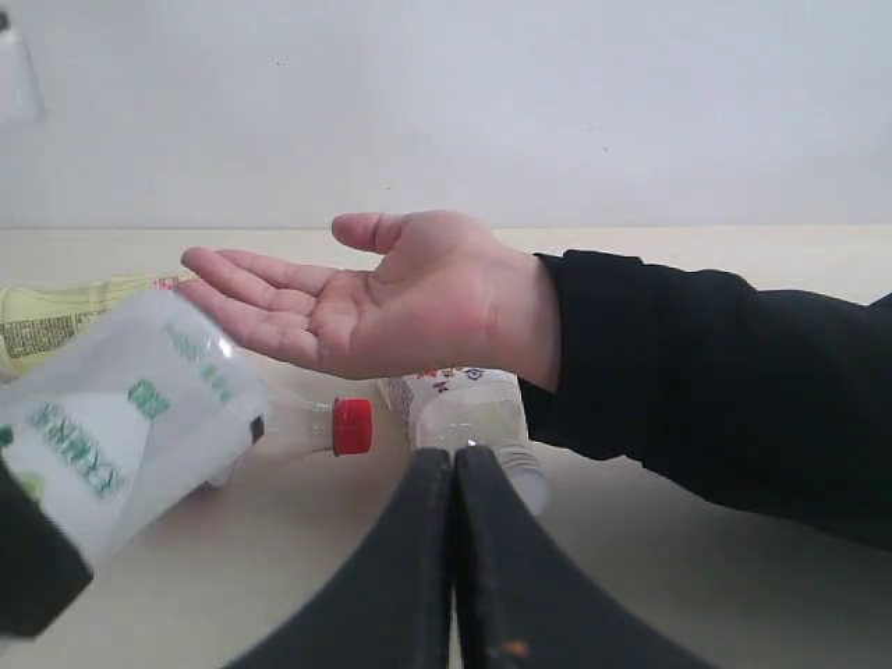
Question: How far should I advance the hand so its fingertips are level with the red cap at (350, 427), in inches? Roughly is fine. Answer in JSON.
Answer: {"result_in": 9}

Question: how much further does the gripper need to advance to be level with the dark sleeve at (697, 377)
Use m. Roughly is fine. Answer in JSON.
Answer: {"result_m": 0.13}

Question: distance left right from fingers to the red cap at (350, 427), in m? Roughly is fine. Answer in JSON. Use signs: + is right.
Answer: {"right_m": -0.05}

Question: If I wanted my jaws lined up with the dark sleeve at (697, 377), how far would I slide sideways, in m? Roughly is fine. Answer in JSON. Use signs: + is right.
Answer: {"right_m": 0.09}

